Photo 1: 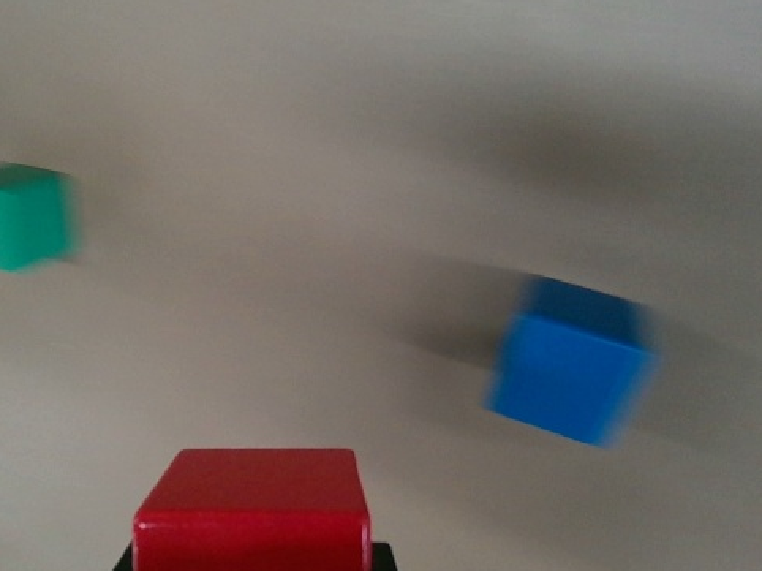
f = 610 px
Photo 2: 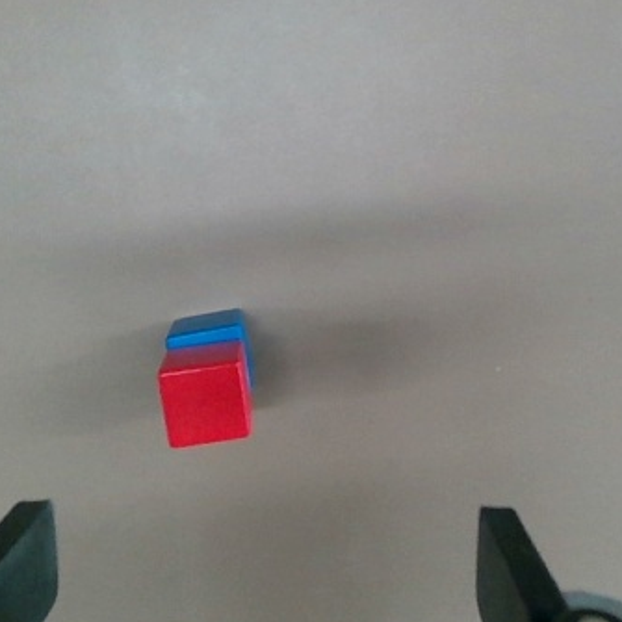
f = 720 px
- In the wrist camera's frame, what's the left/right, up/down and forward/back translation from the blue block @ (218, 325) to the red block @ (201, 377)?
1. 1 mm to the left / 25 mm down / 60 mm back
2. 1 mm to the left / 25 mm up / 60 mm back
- 1
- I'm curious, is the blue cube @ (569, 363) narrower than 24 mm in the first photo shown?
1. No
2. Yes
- 1
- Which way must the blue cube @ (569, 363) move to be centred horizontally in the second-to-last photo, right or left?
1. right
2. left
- 2
